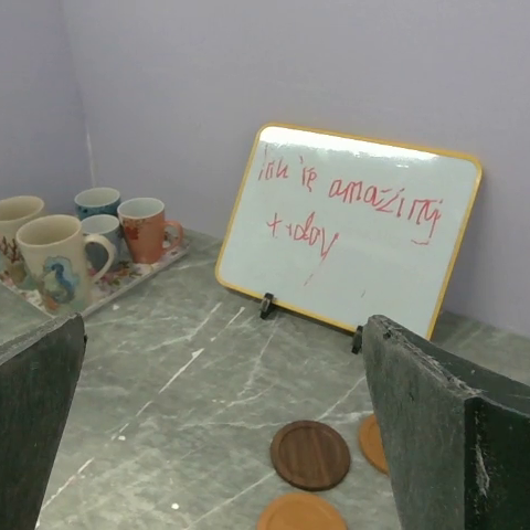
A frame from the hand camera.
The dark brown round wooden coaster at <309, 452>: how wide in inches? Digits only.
3.5
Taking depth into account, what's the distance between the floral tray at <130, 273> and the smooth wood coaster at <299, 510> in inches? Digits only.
20.1
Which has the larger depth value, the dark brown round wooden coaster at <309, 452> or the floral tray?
floral tray
